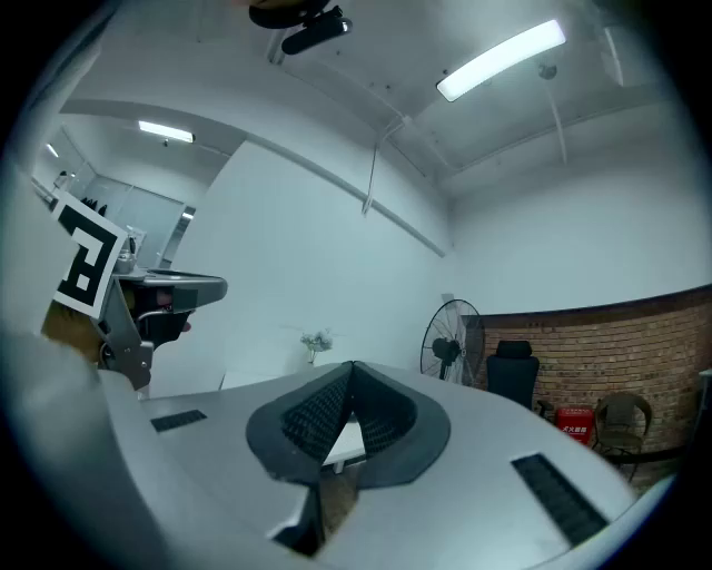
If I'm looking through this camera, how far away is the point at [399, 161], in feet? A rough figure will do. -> 5 feet
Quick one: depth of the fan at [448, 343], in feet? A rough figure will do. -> 4 feet
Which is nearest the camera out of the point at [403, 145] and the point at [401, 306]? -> The point at [401, 306]
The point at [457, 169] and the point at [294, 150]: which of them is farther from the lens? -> The point at [457, 169]
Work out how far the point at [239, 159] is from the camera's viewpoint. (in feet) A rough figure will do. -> 3 feet
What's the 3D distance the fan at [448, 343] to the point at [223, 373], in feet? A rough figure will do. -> 5 feet
